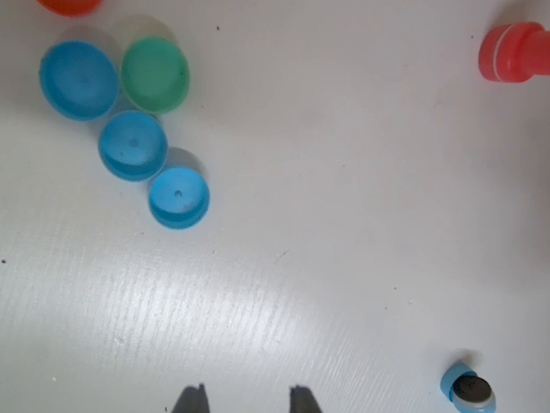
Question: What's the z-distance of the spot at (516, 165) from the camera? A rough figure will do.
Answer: 23 cm.

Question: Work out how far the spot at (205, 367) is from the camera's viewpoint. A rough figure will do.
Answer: 19 cm.

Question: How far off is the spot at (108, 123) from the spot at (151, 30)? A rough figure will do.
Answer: 4 cm.

